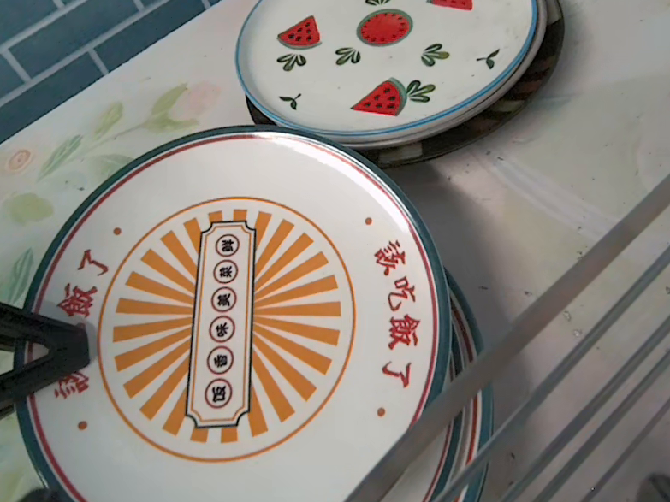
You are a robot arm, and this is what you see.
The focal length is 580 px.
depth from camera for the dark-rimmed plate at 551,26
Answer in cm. 36 cm
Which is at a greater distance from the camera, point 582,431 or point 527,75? point 527,75
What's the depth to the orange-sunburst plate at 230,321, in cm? 27 cm
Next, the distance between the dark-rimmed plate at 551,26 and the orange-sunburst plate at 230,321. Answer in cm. 27 cm
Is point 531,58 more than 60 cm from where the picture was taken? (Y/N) N
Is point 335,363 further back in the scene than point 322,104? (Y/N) N
